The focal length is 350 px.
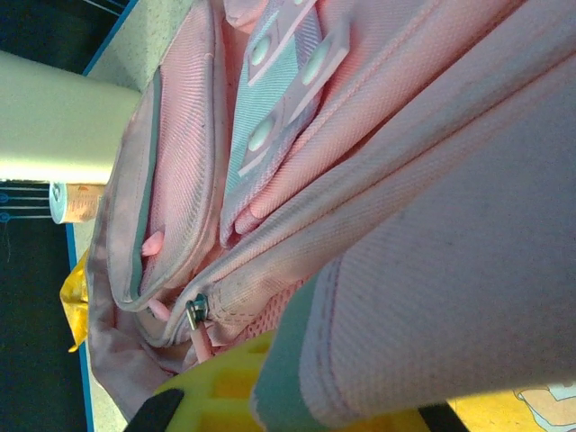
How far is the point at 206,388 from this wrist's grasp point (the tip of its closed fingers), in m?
0.033

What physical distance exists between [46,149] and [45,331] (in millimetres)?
438

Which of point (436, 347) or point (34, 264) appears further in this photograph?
point (34, 264)

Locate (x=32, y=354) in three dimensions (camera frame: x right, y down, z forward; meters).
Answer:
(-0.458, 0.240, 0.622)

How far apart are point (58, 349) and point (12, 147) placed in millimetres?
465

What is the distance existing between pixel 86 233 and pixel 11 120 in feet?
0.953

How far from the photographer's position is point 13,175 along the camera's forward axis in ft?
1.179

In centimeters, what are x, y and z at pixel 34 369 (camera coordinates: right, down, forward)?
(-45.2, 26.6, 61.9)

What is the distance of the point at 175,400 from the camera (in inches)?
2.38

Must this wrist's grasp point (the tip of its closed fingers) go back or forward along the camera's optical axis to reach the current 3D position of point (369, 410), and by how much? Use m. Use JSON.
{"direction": "back", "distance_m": 0.037}

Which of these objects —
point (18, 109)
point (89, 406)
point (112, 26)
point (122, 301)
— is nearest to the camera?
point (122, 301)

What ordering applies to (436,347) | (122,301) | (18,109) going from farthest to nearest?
1. (18,109)
2. (122,301)
3. (436,347)

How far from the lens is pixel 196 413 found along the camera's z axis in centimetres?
5.7

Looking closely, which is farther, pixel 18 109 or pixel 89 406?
pixel 89 406

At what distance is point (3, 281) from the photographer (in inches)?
24.21

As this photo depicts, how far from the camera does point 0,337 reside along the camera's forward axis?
1.954 feet

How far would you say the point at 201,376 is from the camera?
0.068 metres

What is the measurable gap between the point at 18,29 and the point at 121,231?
0.467 meters

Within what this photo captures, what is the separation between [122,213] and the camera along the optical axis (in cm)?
27.4

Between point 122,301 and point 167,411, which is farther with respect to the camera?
point 122,301

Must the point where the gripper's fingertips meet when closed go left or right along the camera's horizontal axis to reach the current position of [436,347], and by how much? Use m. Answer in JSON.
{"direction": "right", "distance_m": 0.020}

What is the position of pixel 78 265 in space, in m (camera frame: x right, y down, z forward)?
(-0.289, 0.062, 0.479)

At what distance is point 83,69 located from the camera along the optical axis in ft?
2.009

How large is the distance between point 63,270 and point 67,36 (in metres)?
0.423

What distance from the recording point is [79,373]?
0.667 meters

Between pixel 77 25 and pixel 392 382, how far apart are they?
654 mm

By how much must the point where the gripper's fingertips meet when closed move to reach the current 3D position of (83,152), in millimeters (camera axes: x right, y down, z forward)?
(-234, -110, 301)
